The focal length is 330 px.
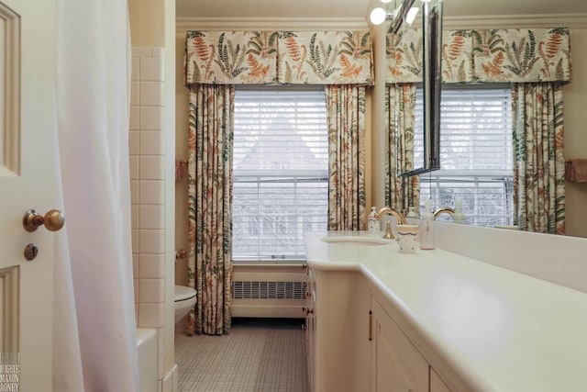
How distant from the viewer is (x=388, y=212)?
5.20ft

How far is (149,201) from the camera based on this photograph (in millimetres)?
1582

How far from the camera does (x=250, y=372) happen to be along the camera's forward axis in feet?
6.85

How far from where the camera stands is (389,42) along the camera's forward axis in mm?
2354

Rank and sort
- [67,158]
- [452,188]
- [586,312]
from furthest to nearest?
[452,188] → [67,158] → [586,312]

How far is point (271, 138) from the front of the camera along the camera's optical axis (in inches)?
117

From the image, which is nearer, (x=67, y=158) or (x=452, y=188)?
(x=67, y=158)

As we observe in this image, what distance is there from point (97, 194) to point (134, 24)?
40.6 inches

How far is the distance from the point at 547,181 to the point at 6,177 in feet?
4.49

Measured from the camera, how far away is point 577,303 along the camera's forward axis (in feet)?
2.27

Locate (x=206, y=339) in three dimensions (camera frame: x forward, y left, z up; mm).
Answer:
(2646, 701, -1157)

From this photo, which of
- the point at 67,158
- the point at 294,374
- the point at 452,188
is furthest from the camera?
the point at 294,374

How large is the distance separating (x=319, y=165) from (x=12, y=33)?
2.40 meters

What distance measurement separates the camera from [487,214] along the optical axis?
3.96ft

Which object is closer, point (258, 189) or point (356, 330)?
point (356, 330)

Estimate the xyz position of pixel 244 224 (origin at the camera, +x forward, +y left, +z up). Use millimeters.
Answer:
(2957, 443, -257)

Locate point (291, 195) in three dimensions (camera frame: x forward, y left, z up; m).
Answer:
(2.98, 0.02, 0.01)

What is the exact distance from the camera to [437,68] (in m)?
1.55

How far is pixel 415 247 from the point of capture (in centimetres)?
138

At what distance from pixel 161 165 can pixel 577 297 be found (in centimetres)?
158

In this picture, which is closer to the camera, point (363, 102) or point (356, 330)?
point (356, 330)

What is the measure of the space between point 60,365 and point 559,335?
1129 millimetres

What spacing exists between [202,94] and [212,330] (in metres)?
2.00
